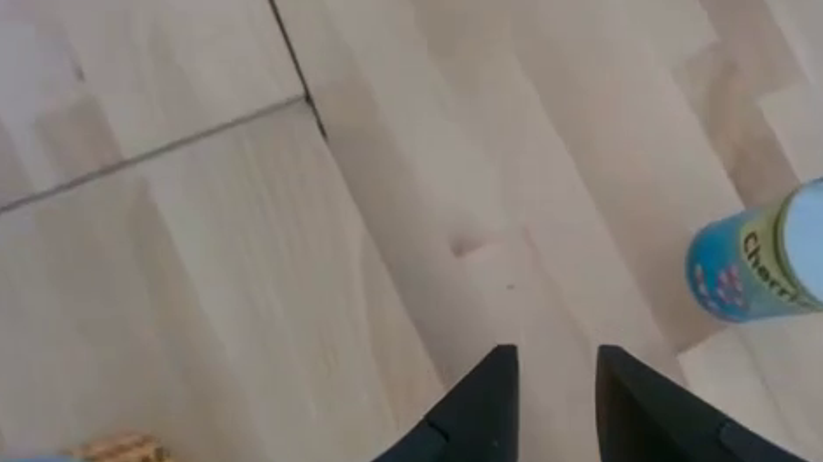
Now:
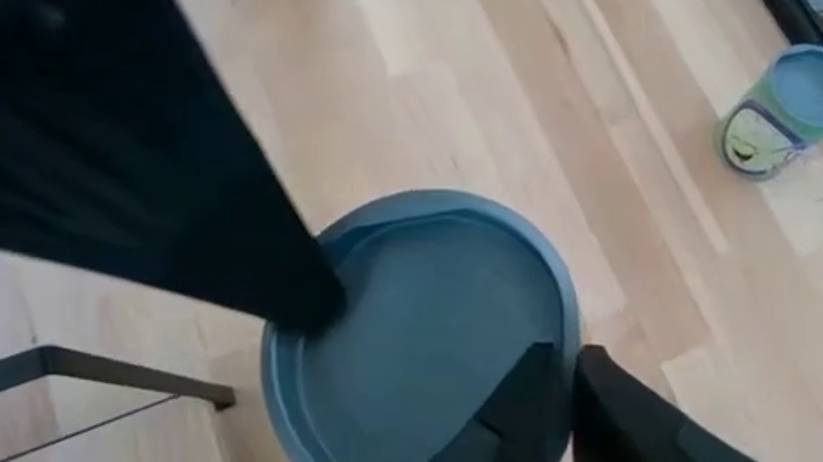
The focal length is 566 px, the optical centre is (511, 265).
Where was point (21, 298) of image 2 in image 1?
[56, 30]
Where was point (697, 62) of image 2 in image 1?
out of view
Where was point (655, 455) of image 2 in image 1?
on the gripper
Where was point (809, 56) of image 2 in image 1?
out of view
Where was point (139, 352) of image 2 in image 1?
[206, 89]
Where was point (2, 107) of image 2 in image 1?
out of view
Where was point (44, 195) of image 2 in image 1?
moved
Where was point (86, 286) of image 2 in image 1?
[131, 16]
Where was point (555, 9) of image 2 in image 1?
out of view
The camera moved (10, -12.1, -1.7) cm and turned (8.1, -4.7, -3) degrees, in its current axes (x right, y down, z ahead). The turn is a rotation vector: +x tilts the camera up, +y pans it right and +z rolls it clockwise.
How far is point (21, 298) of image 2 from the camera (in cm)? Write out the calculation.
Same point in image 1: (56, 30)
Lens distortion: small
Corrected for the turn = (56, 30) rotated by (-8.1, 4.7, 3) degrees = (156, 110)
Parallax in y = 110 - 298 = -188 px
Pixels from centre = 110 - 265 = -155 px
Depth = (focal length * move down - pixels from centre * move ahead) / parallax = (566 * (-12.1) - (-155) * (-1.7)) / (-188) = (-6848.6 - 263.5) / (-188) = -7112.1 / (-188) = 37.8 cm
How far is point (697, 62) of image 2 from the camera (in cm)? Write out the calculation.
Same point in image 1: out of view, so can't triangulate
Estimated depth: about 47.5 cm
